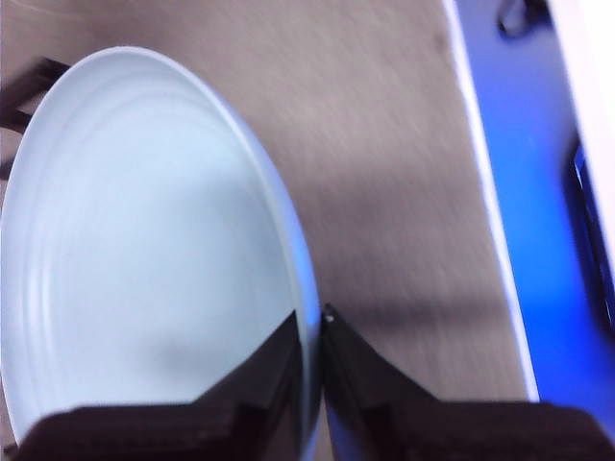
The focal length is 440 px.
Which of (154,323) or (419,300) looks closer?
(154,323)

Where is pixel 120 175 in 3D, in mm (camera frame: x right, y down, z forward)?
(-87, -25, 196)

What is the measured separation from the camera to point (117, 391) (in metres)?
0.198

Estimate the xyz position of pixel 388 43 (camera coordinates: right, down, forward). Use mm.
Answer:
(48, -121, 282)

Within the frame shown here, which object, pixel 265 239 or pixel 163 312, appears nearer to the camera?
pixel 265 239

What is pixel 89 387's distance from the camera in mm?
205

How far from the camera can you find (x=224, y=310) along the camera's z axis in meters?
0.169

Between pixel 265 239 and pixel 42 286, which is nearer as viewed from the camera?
pixel 265 239

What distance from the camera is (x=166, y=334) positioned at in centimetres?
18.7

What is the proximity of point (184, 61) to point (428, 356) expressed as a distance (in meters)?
0.303

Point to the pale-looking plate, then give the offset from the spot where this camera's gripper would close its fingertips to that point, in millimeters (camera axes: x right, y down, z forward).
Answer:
(144, 250), offset (-75, -18, 61)

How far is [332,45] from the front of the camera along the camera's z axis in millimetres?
302

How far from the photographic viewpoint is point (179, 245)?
0.182 m

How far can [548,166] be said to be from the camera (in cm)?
87.3

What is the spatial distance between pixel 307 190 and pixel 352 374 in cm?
23.2

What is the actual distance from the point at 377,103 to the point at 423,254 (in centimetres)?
10.4

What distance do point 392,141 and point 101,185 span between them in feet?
0.565

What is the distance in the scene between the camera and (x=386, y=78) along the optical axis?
28.3cm
